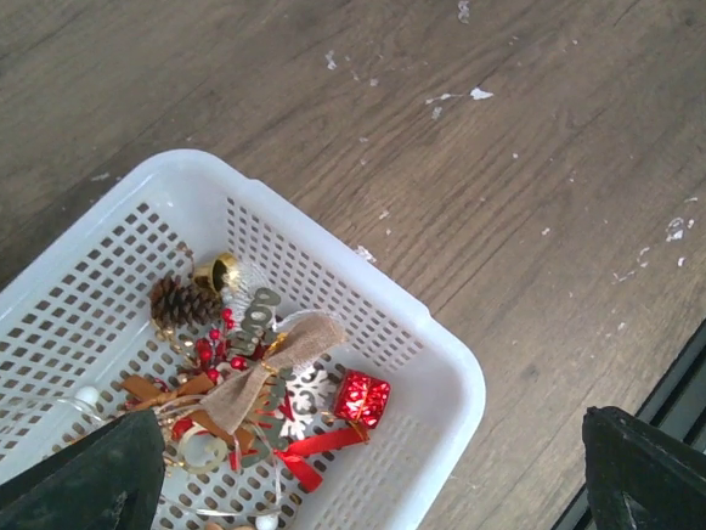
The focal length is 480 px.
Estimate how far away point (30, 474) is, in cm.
6.7
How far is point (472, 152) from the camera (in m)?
0.45
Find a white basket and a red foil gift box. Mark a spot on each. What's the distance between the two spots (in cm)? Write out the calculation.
White basket: pixel (67, 327), depth ~ 31.0 cm
Red foil gift box: pixel (361, 400), depth ~ 34.0 cm
Gap across the image ~ 20.1 cm
Depth gap = 34.0 - 31.0 = 3.0 cm
Straight-line distance = sqrt(gap across the image**2 + depth gap**2) = sqrt(20.1**2 + 3.0**2) = 20.3 cm
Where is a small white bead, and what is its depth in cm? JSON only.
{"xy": [267, 524], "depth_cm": 33.0}
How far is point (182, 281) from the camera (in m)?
0.37
